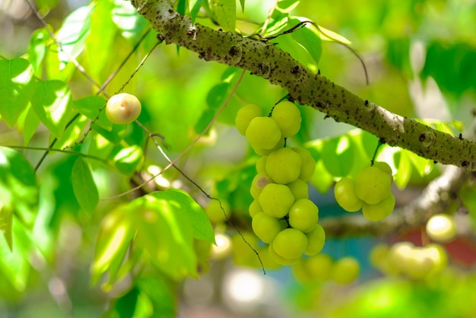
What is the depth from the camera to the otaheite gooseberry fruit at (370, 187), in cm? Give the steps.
Opposite edges: (373, 166), (373, 204)
Actual span across the line of sight ≈ 2.1 cm
Apparent span = 204 - 166 = 38 px
Focal length ≈ 1630 px
Depth = focal length · actual span / apparent span = 1630 · 2.1 / 38 = 90.1 cm
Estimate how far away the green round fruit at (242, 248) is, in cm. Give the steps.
Opposite edges: (246, 232), (246, 266)
Actual span across the line of sight ≈ 2.2 cm
Apparent span = 266 - 232 = 34 px
Depth = focal length · actual span / apparent span = 1630 · 2.2 / 34 = 105.5 cm
